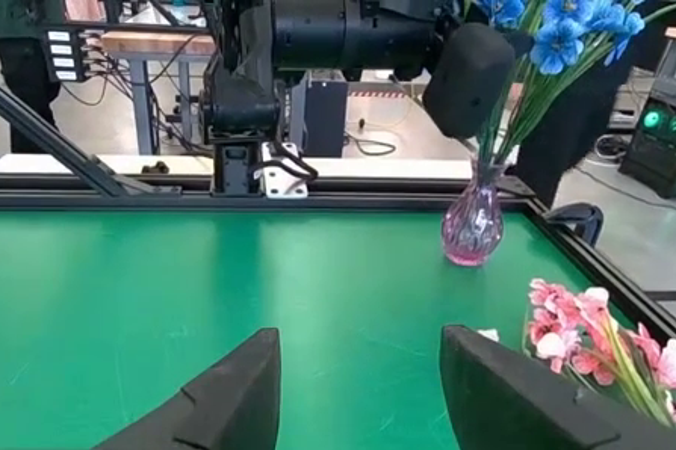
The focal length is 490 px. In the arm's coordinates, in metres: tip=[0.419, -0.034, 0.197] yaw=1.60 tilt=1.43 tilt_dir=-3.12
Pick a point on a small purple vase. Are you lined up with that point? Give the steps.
Small purple vase: pixel (474, 225)
Spot straight below the gripper: below the image
Offset right in the image ≈ 0.166 m
Offset up in the image ≈ 0.369 m
Image right, in the arm's axes = (cos(yaw), sin(yaw)) = (cos(1.60), sin(1.60)) = (-0.029, 1.000)
Image up, in the arm's axes = (-sin(yaw), cos(yaw)) = (-1.000, -0.029)
Move = offset right × image right + offset up × image up = 0.166 × (-0.029, 1.000) + 0.369 × (-1.000, -0.029) = (-0.374, 0.155) m
New position = tip + move = (0.419, -0.034) + (-0.374, 0.155) = (0.045, 0.121) m
Length of the move = √((-0.374)² + 0.155²) = 0.405 m
Lined up (within 0.02 m)? 0.405 ≥ 0.02, so no
